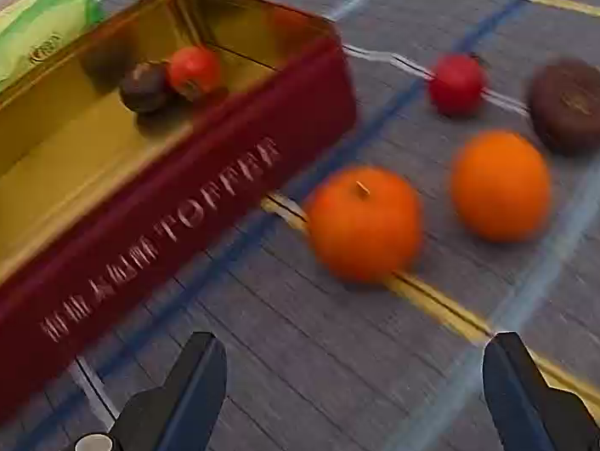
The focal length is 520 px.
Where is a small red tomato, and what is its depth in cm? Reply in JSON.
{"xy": [457, 84], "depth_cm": 22.6}
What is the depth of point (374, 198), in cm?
17.0
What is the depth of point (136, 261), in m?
0.19
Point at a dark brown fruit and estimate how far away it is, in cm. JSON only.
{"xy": [570, 99], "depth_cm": 19.8}
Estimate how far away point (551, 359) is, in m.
0.15
